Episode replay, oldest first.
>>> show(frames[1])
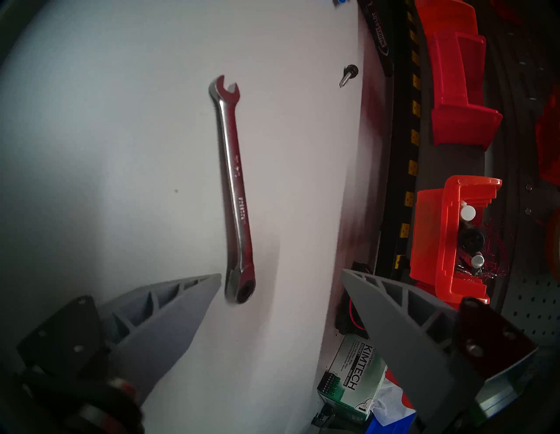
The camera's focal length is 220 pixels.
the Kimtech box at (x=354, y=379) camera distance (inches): 11
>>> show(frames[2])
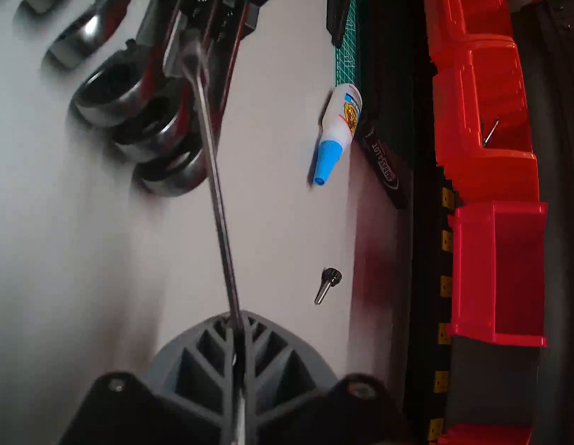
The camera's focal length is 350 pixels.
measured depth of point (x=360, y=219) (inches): 14
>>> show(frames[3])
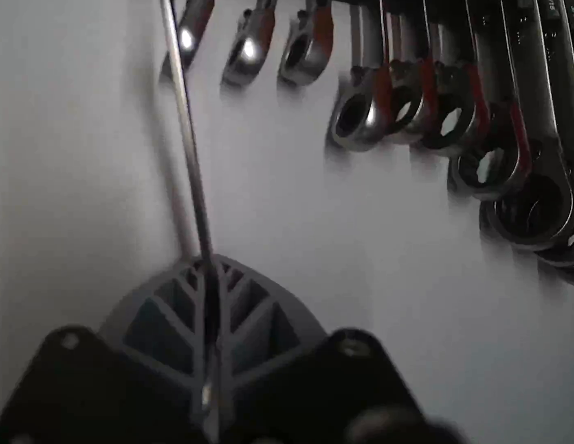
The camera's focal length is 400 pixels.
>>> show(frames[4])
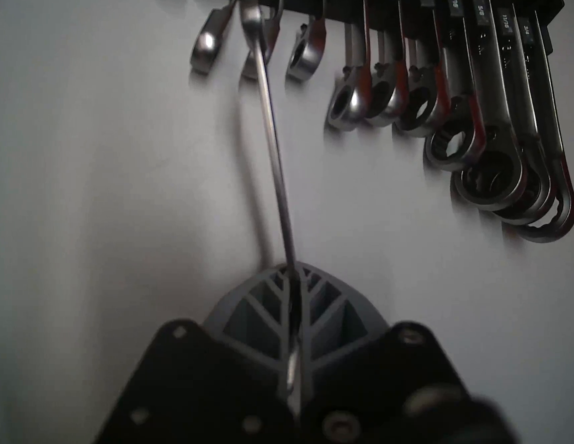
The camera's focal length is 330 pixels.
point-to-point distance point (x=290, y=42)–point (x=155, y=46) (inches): 2
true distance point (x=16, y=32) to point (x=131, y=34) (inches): 2
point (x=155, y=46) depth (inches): 5
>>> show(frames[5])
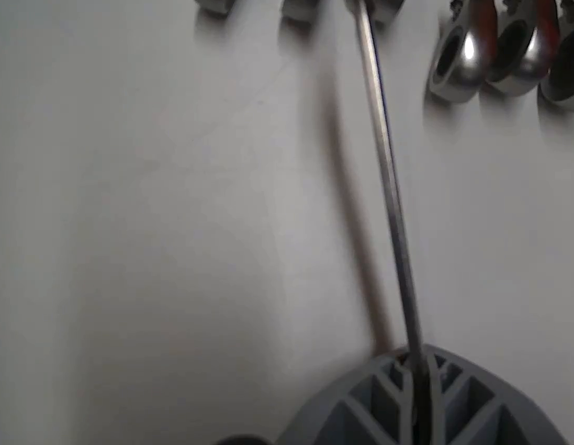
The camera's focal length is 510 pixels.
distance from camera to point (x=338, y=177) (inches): 5
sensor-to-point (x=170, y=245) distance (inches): 5
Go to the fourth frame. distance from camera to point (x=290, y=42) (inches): 5
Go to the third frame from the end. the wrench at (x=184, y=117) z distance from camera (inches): 4
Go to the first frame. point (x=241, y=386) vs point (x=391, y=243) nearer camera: point (x=241, y=386)
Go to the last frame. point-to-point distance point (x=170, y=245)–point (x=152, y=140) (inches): 1
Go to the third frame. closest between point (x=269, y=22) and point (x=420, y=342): point (x=269, y=22)
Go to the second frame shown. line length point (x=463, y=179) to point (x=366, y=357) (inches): 8
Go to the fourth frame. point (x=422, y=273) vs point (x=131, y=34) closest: point (x=131, y=34)
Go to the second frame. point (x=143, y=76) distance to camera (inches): 5
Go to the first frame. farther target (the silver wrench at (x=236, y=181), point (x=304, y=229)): point (x=304, y=229)
